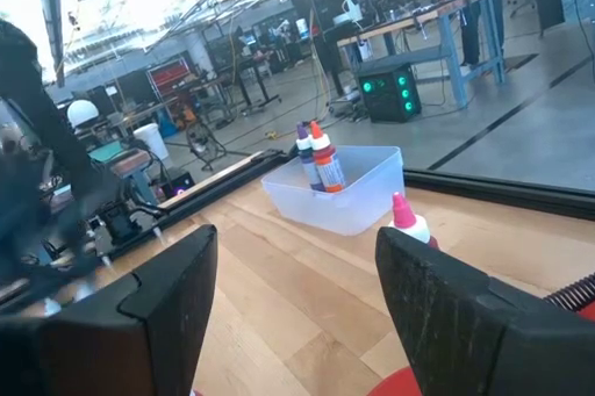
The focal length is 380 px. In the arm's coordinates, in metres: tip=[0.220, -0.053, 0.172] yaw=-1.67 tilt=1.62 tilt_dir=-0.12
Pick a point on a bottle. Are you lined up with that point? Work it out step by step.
Bottle: at (325, 157)
Spot straight below the gripper: below the picture
Gap right in the picture ≈ 0.039 m
Gap up in the picture ≈ 0.365 m
Picture right, in the arm's axes = (cos(yaw), sin(yaw)) = (cos(-1.67), sin(-1.67)) = (-0.099, -0.995)
Picture up, in the arm's axes = (-sin(yaw), cos(yaw)) = (0.995, -0.099)
Move = gap right × picture right + gap up × picture up = 0.039 × (-0.099, -0.995) + 0.365 × (0.995, -0.099) = (0.359, -0.075) m
New position = tip + move = (0.220, -0.053) + (0.359, -0.075) = (0.579, -0.128) m
Distance to move = √(0.359² + (-0.075)²) = 0.367 m
Lined up (within 0.02 m)? 0.367 ≥ 0.02, so no
